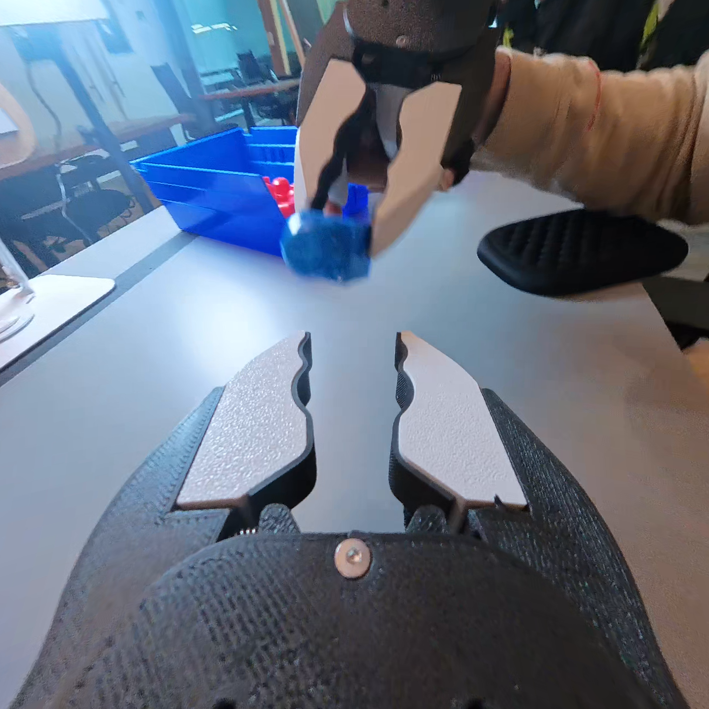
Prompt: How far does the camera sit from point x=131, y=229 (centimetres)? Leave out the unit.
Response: 53.3

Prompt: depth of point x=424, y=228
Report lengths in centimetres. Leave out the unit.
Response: 40.8

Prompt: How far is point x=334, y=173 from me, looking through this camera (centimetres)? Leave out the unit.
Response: 16.6

